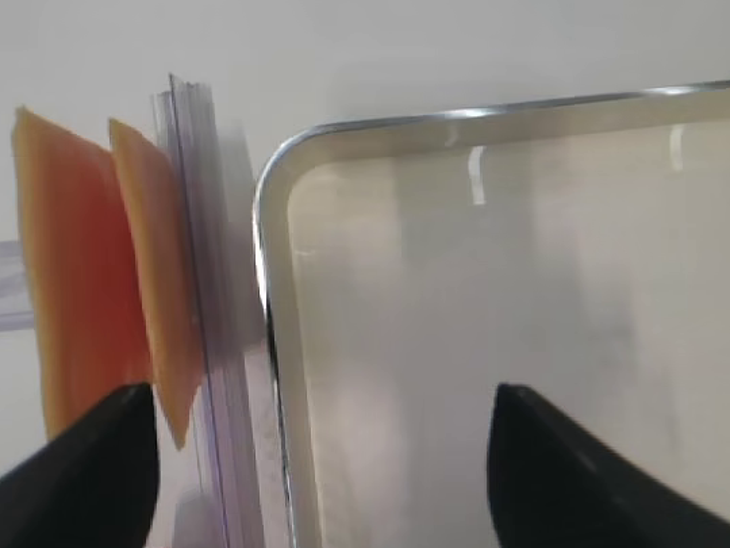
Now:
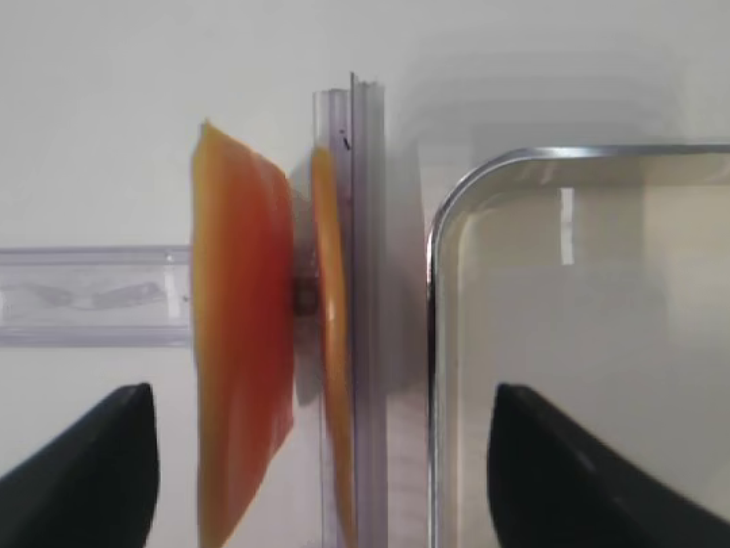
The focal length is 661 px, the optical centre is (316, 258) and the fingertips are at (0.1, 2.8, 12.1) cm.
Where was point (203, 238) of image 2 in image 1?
[28, 214]
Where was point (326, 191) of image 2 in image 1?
[127, 161]
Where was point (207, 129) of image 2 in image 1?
[23, 113]
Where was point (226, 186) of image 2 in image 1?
[46, 164]
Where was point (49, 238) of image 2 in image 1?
out of view
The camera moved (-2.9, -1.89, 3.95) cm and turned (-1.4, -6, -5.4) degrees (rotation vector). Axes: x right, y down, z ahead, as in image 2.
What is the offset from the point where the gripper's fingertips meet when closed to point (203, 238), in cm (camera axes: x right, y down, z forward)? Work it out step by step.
Match in image 1: (28, 214)
Lens distortion: small
Corrected for the turn = (28, 214) rotated by (1.4, 6, 5.4) degrees = (112, 177)
Parallax in x = 112 - 203 = -91 px
Pixels from centre = 112 - 316 = -204 px
Depth = (focal length * move right - pixels from centre * move ahead) / parallax = (661 * (-2.9) - (-204) * 3.95) / (-91) = (-1916.9 - (-805.8)) / (-91) = -1111.1 / (-91) = 12.2 cm
Right of the camera = (x - centre x) * depth / focal length = (203 - 316) * 12.2 / 661 = -2.1 cm
Down from the camera = (y - centre y) * depth / focal length = (238 - 258) * 12.2 / 661 = -0.4 cm
From the fingertips = (right, down, depth) - fingertips = (-2.1, -0.4, 12.2) - (0.1, 2.8, 12.1) = (-2.2, -3.2, 0.1) cm
Between the fingers? no
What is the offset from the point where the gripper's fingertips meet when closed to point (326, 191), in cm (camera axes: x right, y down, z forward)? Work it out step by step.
Match in image 1: (127, 161)
Lens distortion: small
Corrected for the turn = (127, 161) rotated by (1.4, 6, 5.4) degrees = (210, 133)
Parallax in x = 210 - 326 = -116 px
Pixels from centre = 210 - 316 = -106 px
Depth = (focal length * move right - pixels from centre * move ahead) / parallax = (661 * (-2.9) - (-106) * 3.95) / (-116) = (-1916.9 - (-418.7)) / (-116) = -1498.2 / (-116) = 12.9 cm
Right of the camera = (x - centre x) * depth / focal length = (326 - 316) * 12.9 / 661 = 0.2 cm
Down from the camera = (y - centre y) * depth / focal length = (191 - 258) * 12.9 / 661 = -1.3 cm
From the fingertips = (right, down, depth) - fingertips = (0.2, -1.3, 12.9) - (0.1, 2.8, 12.1) = (0.1, -4.1, 0.8) cm
Between the fingers? no
